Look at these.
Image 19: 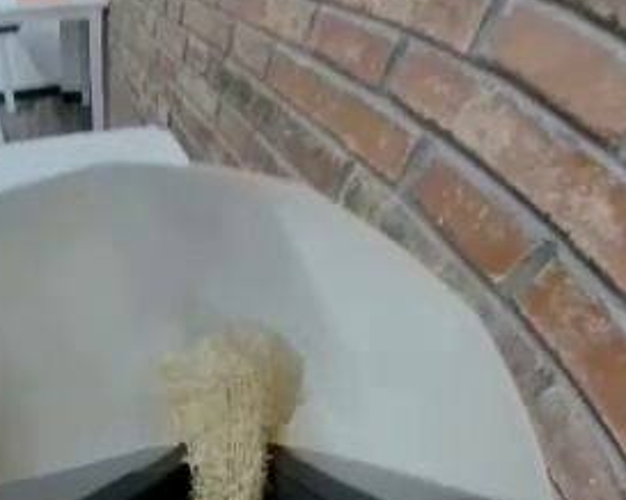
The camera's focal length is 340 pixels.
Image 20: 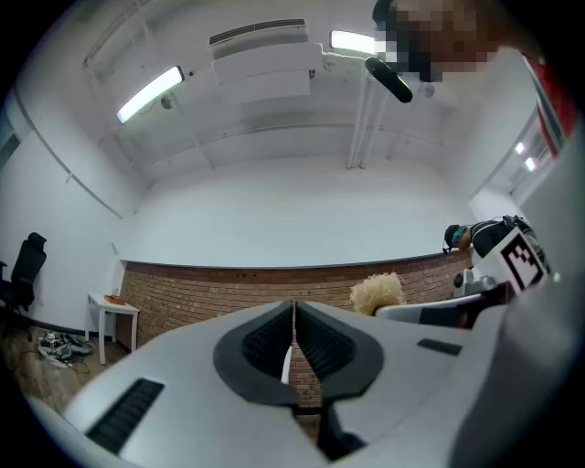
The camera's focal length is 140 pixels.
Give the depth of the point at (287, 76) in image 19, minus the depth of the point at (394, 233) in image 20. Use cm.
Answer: -91.4 centimetres
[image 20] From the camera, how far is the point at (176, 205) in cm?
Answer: 179.6 centimetres
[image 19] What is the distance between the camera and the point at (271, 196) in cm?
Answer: 21.7 centimetres
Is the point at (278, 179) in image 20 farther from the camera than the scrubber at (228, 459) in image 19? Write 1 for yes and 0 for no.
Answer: 1
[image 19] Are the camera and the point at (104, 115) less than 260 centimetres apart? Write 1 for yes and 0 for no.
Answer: 1
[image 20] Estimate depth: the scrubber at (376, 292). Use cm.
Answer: 10.4 centimetres
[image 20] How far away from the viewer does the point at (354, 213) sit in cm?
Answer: 146.8 centimetres
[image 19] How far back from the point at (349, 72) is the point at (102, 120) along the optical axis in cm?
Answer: 112.3 centimetres
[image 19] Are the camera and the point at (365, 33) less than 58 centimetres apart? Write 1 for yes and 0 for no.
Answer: 1
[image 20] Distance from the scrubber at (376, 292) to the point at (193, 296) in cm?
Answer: 180.2 centimetres
